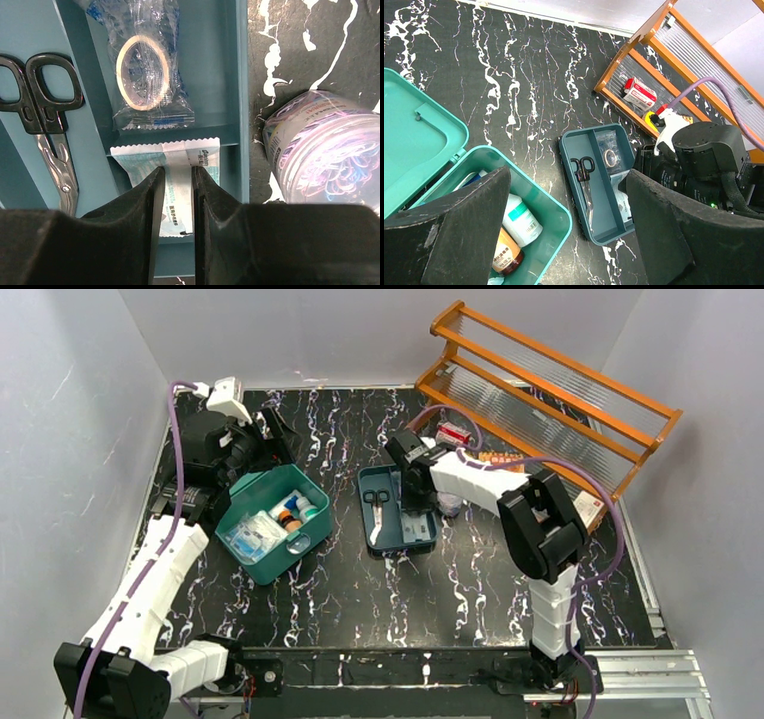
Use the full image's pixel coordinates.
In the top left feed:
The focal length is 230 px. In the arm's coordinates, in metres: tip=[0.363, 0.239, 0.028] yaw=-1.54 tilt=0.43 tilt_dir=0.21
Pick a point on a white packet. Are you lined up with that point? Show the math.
White packet: at (172, 154)
Spot straight below the gripper: (177, 171)
Error right in the image: about -0.001 m
Error up in the image: about 0.017 m
Image right, in the arm's axes = (cos(yaw), sin(yaw)) = (cos(-1.54), sin(-1.54)) = (0.031, -1.000)
Image up, in the arm's axes = (-sin(yaw), cos(yaw)) = (1.000, 0.031)
Move = error right * image right + error up * image up = -0.001 * (0.031, -1.000) + 0.017 * (1.000, 0.031) = (0.017, 0.002) m
New position = tip + move = (0.363, 0.239) + (0.017, 0.002) = (0.380, 0.241) m
Distance to move = sqrt(0.017^2 + 0.002^2) = 0.017 m
Lined up (within 0.02 m)? 0.017 < 0.02, so yes
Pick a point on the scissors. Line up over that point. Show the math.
Scissors: at (53, 128)
Spot straight below the gripper: (177, 171)
Error right in the image: about -0.078 m
Error up in the image: about 0.026 m
Image right, in the arm's axes = (cos(yaw), sin(yaw)) = (cos(-1.54), sin(-1.54)) = (0.031, -1.000)
Image up, in the arm's axes = (-sin(yaw), cos(yaw)) = (1.000, 0.031)
Move = error right * image right + error up * image up = -0.078 * (0.031, -1.000) + 0.026 * (1.000, 0.031) = (0.024, 0.079) m
New position = tip + move = (0.363, 0.239) + (0.024, 0.079) = (0.387, 0.318) m
Distance to move = sqrt(0.024^2 + 0.079^2) = 0.083 m
Lined up before moving (within 0.02 m)? 0.083 >= 0.02, so no
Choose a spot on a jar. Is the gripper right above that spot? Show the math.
Jar: at (323, 148)
Spot straight below the gripper: (177, 171)
Error right in the image: about 0.065 m
Error up in the image: about 0.038 m
Image right, in the arm's axes = (cos(yaw), sin(yaw)) = (cos(-1.54), sin(-1.54)) = (0.031, -1.000)
Image up, in the arm's axes = (-sin(yaw), cos(yaw)) = (1.000, 0.031)
Move = error right * image right + error up * image up = 0.065 * (0.031, -1.000) + 0.038 * (1.000, 0.031) = (0.040, -0.064) m
New position = tip + move = (0.363, 0.239) + (0.040, -0.064) = (0.403, 0.175) m
Distance to move = sqrt(0.040^2 + (-0.064)^2) = 0.075 m
Lined up (within 0.02 m)? 0.075 >= 0.02, so no
